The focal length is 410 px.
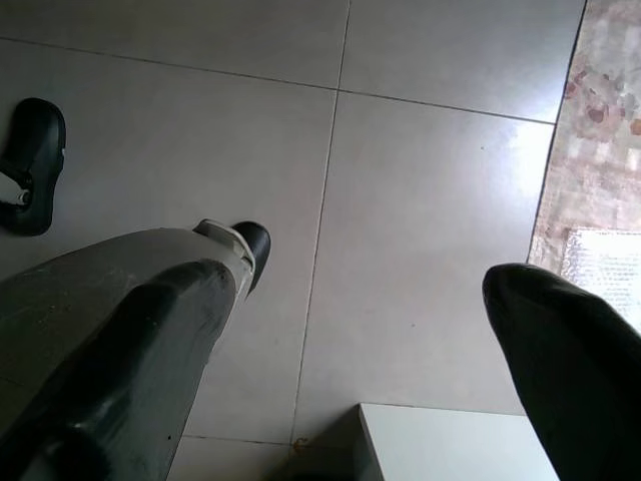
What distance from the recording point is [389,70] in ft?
2.051

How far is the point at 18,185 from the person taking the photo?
576 millimetres

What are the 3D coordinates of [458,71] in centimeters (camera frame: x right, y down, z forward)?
(21.6, -25.7, 63.2)

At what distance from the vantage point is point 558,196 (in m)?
0.673

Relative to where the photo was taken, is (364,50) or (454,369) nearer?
(364,50)

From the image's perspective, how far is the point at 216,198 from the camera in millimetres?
639

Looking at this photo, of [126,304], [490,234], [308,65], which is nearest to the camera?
[126,304]

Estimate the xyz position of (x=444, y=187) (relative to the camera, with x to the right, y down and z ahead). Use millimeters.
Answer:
(201, -78, 657)

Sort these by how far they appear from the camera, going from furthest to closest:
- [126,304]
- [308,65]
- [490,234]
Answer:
[490,234] > [308,65] > [126,304]

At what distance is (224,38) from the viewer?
23.81 inches

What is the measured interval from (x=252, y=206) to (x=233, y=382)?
11.83 inches

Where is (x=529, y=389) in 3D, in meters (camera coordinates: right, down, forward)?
(0.044, 0.032, 0.085)

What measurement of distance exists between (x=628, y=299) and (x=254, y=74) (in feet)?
2.415

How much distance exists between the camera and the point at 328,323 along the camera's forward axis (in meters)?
0.679

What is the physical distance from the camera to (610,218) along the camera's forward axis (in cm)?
68.4

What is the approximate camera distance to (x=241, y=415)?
697mm

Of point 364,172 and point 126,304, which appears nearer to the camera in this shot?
point 126,304

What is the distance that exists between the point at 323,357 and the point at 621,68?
676 millimetres

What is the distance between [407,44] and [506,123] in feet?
0.666

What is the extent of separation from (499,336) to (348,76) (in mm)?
589

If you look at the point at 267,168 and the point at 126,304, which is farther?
the point at 267,168

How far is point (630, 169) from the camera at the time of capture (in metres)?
0.675

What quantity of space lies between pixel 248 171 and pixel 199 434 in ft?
1.506
